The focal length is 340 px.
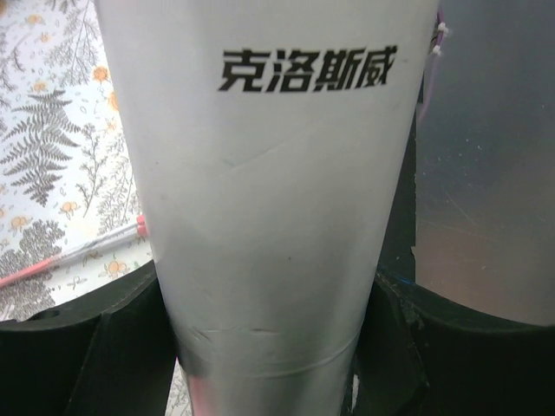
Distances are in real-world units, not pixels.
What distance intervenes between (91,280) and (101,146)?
0.161 m

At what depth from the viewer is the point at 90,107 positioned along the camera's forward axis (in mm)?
426

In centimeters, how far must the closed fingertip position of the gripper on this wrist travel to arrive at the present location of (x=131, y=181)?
29.9

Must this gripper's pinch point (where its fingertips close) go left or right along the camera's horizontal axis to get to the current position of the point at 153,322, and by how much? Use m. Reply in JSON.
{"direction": "left", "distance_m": 0.032}

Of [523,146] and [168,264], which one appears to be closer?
[168,264]

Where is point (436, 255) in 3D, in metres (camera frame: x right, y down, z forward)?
(0.176, 0.047, 0.359)

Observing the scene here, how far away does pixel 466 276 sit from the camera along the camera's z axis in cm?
35.2

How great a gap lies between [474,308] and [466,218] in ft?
0.310

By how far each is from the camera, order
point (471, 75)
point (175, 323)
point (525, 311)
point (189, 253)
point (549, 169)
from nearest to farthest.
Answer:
point (189, 253) → point (175, 323) → point (525, 311) → point (549, 169) → point (471, 75)

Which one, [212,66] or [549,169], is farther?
[549,169]

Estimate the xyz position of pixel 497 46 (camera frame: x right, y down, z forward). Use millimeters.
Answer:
(293, -213, 434)

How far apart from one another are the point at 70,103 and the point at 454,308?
0.486 meters

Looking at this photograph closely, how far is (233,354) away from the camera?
8.2 centimetres

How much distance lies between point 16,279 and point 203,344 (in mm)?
368

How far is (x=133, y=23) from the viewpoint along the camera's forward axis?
0.050 m

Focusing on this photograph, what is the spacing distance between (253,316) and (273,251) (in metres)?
0.018

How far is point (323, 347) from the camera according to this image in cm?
8.6

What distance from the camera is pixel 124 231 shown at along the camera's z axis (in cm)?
35.9

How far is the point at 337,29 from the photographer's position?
0.046 meters

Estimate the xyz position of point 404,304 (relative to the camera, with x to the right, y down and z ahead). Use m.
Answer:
(0.033, 0.023, 0.084)

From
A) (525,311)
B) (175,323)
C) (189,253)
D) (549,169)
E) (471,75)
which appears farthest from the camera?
(471,75)

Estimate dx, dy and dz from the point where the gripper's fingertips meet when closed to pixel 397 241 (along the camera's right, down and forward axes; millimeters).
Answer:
(137, 14, 214)

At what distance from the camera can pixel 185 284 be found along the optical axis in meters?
0.077

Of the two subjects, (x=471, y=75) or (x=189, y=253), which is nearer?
(x=189, y=253)

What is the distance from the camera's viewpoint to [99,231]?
0.379 meters

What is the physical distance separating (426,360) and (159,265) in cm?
6.4

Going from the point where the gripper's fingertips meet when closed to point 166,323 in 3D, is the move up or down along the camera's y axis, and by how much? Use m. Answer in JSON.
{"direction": "down", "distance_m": 0.017}
